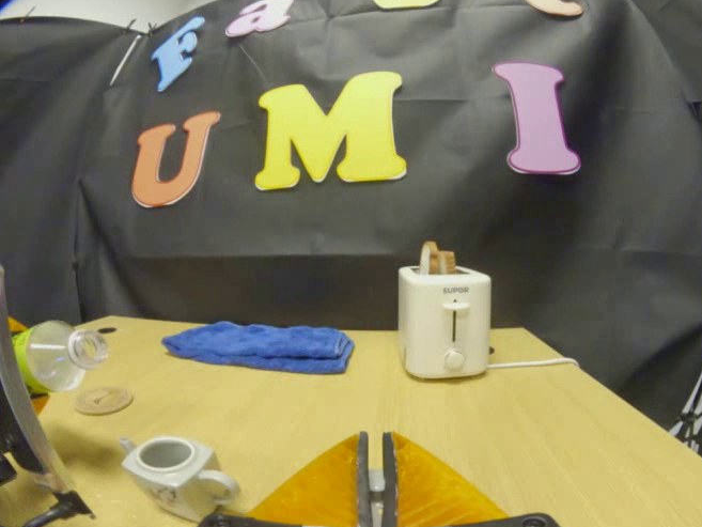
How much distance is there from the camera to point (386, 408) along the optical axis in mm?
378

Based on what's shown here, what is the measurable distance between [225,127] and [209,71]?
0.957ft

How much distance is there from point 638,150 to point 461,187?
440 millimetres

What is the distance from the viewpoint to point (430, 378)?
464 millimetres

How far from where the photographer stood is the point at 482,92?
621 millimetres

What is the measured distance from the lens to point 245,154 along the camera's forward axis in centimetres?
78.7

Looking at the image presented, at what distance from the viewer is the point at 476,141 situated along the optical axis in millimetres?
631

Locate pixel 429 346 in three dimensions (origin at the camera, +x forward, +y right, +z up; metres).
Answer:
(0.457, 0.109, -0.133)

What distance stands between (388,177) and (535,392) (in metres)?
0.54

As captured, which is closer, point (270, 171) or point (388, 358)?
point (388, 358)

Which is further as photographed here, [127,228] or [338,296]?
[127,228]

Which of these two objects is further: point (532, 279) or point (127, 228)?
point (127, 228)

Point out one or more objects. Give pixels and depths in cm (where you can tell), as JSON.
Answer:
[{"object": "white toaster", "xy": [443, 321], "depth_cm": 44.9}, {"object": "round coaster", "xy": [104, 400], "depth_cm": 33.5}, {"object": "bottle", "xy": [56, 356]}, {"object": "folded blue cloth", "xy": [259, 342], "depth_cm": 59.3}, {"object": "white teapot", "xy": [174, 470], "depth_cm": 16.0}, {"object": "wooden table", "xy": [547, 450], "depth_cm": 23.8}]

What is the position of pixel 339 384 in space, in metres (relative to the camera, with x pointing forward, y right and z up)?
(0.459, -0.019, -0.195)

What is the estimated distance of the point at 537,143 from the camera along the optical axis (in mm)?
579

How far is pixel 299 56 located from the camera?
753mm

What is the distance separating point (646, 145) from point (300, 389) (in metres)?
0.88

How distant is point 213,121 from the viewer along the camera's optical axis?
2.682ft
